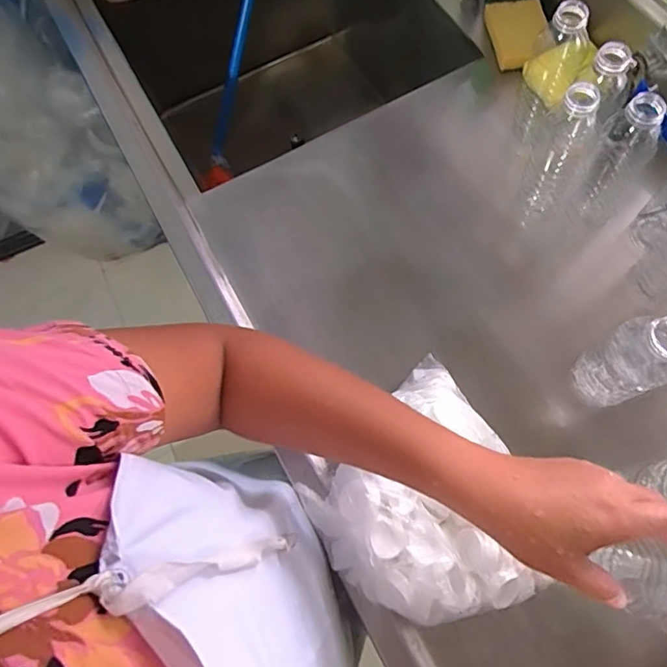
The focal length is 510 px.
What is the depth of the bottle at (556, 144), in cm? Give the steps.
Edges: (592, 82), (522, 224)
Actual size ≈ 17.9 cm
Size in pixels = √((592 - 522)² + (224 - 82)²) = 158 px
Depth = focal length × actual size / size in pixels = 510 × 17.9 / 158 = 57.8 cm
